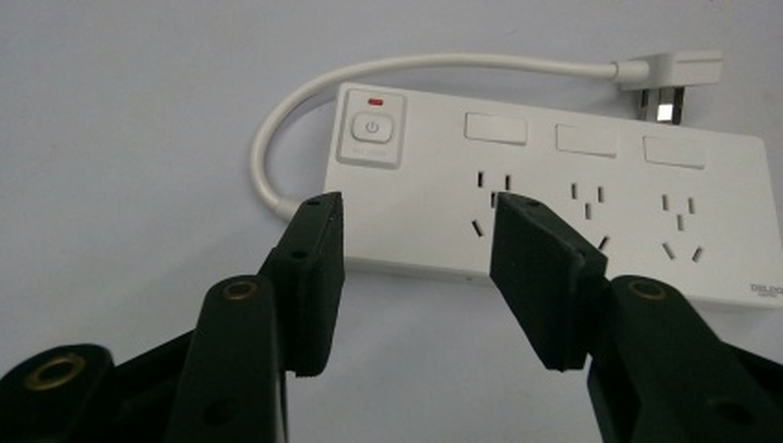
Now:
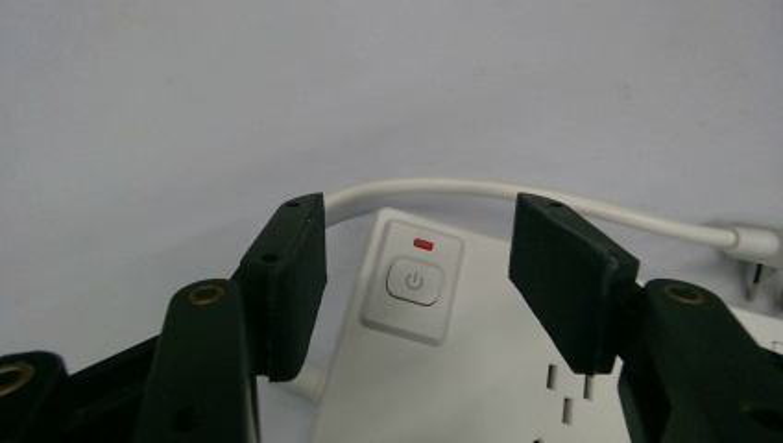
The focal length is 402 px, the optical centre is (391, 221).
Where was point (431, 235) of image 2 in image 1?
[380, 95]
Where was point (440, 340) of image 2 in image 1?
[396, 164]
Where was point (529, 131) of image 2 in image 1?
[456, 18]
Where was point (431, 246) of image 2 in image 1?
[381, 102]
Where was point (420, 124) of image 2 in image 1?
[366, 24]
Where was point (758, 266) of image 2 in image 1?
[643, 92]
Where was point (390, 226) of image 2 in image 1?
[349, 93]
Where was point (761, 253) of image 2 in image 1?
[638, 78]
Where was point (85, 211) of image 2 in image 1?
[115, 126]
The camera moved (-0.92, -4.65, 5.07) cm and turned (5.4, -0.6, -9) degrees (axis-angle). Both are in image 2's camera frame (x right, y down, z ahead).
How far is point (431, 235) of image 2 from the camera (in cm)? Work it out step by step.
In image 1: (380, 95)
Lens distortion: small
With the camera's turn undone = (380, 95) rotated by (-5.4, 0.6, 9) degrees = (401, 136)
Disparity in y = 136 - 235 = -99 px
Pixels from centre = 136 - 221 = -85 px
Depth = (focal length * move down - pixels from centre * move ahead) / disparity = (402 * (-4.65) - (-85) * 5.07) / (-99) = (-1869.3 - (-430.95)) / (-99) = -1438.35 / (-99) = 14.5 cm
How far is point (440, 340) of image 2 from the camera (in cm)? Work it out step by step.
In image 1: (396, 164)
Lens distortion: small
With the camera's turn undone = (396, 164) rotated by (-5.4, 0.6, 9) degrees = (406, 204)
Disparity in y = 204 - 340 = -136 px
Pixels from centre = 204 - 221 = -17 px
Depth = (focal length * move down - pixels from centre * move ahead) / disparity = (402 * (-4.65) - (-17) * 5.07) / (-136) = (-1869.3 - (-86.19)) / (-136) = -1783.11 / (-136) = 13.1 cm
